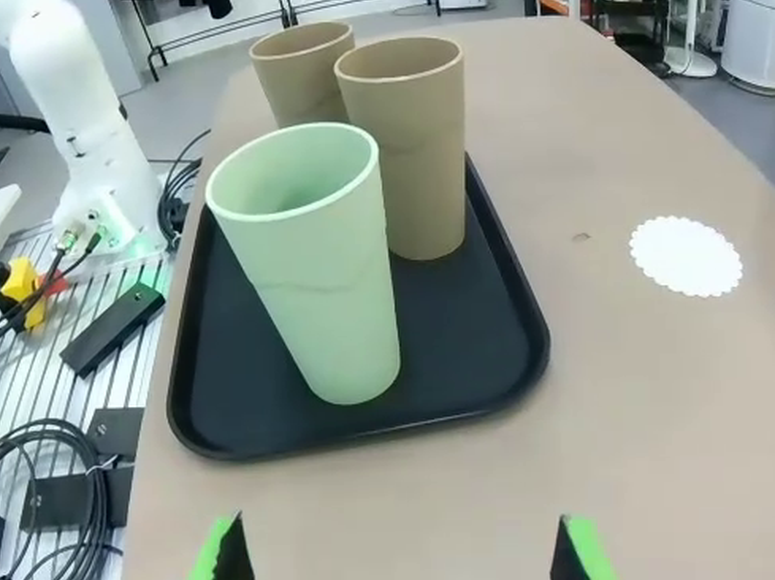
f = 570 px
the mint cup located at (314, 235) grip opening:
2.9 inches
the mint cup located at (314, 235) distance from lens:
9.9 inches
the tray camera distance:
15.3 inches
